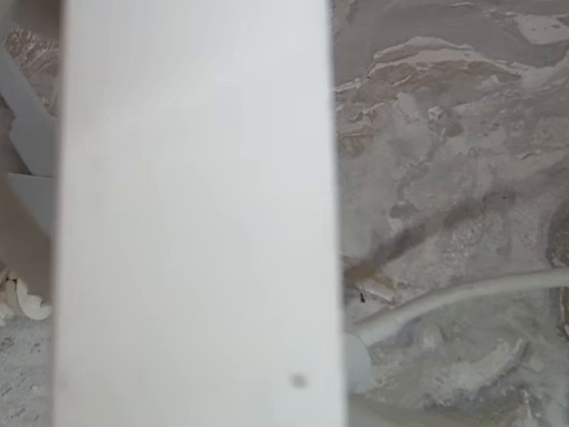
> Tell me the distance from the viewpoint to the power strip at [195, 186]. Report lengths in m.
approximately 0.056m
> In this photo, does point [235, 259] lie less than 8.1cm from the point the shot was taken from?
yes
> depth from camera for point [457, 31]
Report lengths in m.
approximately 0.343m
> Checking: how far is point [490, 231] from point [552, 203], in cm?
approximately 3.7cm
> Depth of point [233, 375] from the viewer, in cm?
approximately 5.8cm
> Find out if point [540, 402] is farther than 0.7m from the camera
no
